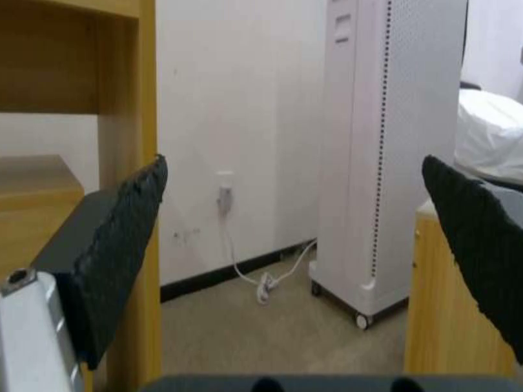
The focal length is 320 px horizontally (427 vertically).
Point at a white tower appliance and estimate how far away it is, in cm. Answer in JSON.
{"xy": [387, 124], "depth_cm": 108.4}
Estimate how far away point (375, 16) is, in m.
1.054
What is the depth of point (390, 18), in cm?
103.2
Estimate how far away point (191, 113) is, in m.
1.324
